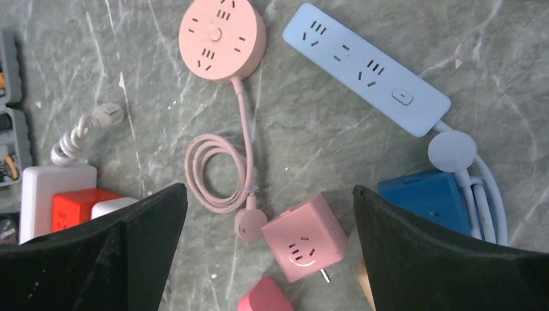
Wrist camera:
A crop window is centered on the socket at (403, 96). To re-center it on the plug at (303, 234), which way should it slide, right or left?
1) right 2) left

2) left

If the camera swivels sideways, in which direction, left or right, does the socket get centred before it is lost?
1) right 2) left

1) right

